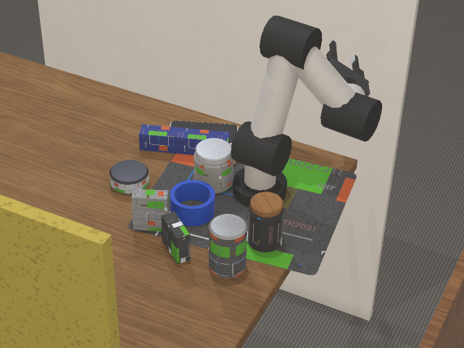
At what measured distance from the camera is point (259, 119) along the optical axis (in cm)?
206.4

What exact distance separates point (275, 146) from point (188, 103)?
808mm

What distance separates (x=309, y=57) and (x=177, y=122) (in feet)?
1.51

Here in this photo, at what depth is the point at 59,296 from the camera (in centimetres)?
128.4

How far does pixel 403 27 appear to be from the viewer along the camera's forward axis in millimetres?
2369

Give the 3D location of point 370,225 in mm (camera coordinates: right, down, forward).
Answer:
(382, 141, 2766)

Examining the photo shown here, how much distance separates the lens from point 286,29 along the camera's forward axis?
6.603 ft

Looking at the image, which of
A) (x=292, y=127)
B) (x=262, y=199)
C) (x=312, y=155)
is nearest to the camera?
(x=262, y=199)

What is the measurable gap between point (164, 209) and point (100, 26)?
36.70 inches

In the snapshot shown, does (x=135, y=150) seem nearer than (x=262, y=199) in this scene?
No

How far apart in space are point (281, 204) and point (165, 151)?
0.41 metres

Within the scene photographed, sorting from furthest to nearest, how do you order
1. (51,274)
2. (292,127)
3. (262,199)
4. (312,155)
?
1. (292,127)
2. (312,155)
3. (262,199)
4. (51,274)

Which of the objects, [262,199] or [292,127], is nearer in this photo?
[262,199]

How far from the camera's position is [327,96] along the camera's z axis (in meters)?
2.04

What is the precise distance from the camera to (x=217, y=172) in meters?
2.13

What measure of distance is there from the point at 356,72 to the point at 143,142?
50.5 centimetres

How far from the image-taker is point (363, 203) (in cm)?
273.3

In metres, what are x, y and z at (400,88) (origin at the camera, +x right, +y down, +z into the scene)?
(0.415, -0.210, 2.470)

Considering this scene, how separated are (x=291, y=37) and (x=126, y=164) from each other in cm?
47.1

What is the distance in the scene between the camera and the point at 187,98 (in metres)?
2.81

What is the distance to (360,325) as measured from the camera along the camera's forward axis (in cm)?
297.0

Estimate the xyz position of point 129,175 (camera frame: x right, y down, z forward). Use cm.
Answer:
(-22.1, 0.2, 216.7)

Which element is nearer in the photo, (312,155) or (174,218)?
(174,218)
